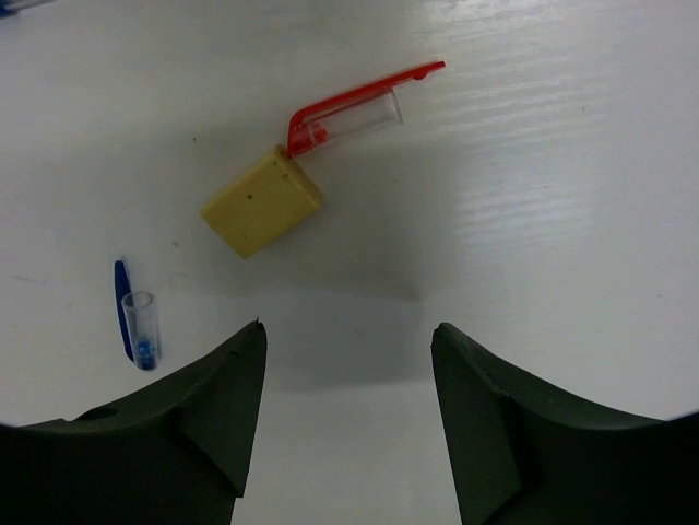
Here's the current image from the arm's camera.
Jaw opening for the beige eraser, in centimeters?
2
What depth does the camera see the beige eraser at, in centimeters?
13
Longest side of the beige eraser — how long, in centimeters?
3
